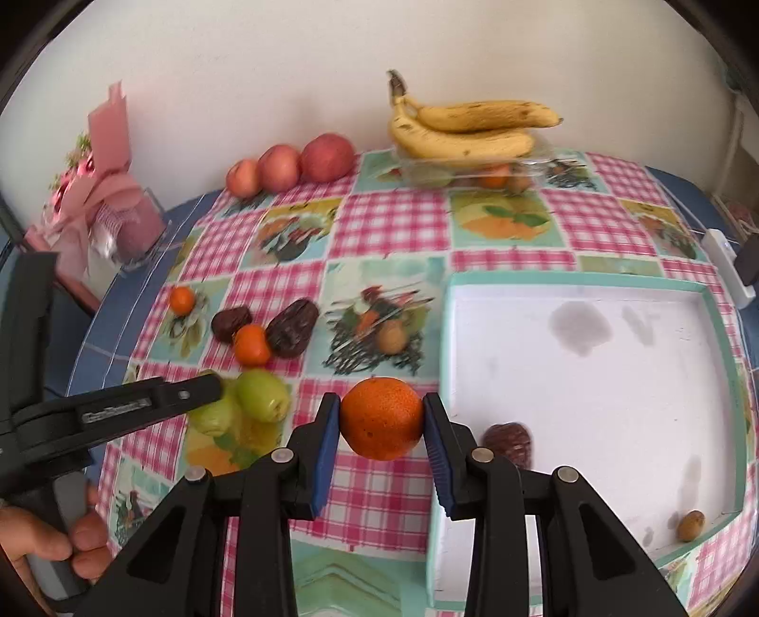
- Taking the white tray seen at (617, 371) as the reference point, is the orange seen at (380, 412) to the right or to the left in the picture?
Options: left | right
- left
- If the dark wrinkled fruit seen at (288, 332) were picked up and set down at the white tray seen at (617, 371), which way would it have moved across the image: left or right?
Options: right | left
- right
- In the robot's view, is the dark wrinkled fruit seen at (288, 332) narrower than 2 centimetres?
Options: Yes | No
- No
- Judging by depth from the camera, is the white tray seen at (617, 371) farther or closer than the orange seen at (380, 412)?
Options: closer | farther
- farther
